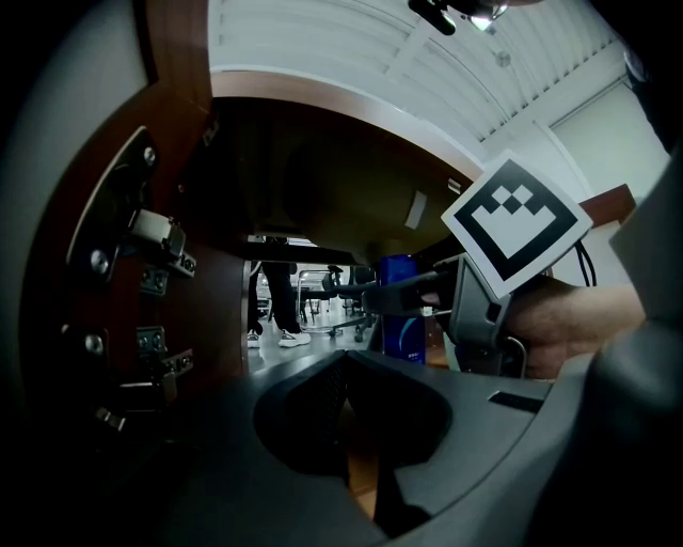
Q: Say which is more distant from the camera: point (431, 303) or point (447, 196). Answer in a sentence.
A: The farther one is point (447, 196).
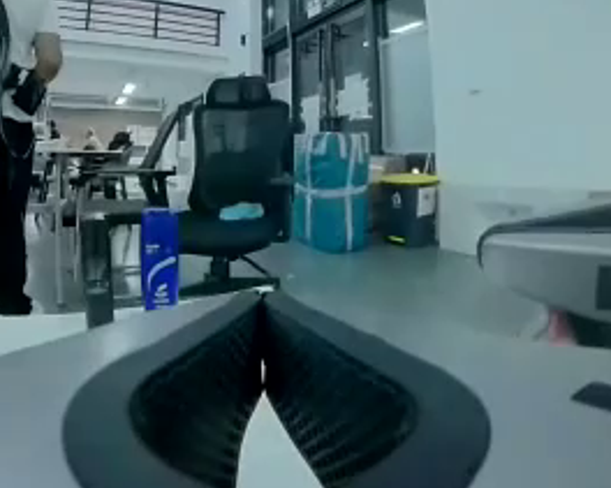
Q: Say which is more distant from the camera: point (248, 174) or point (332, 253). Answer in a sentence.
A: The farther one is point (332, 253).
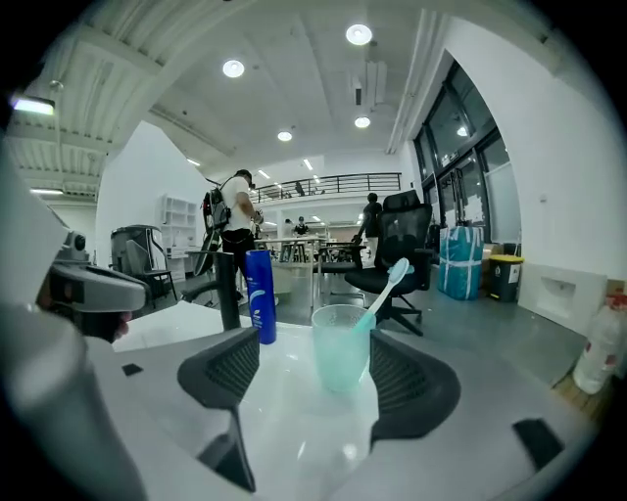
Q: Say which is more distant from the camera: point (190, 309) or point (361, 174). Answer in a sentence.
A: The farther one is point (361, 174).
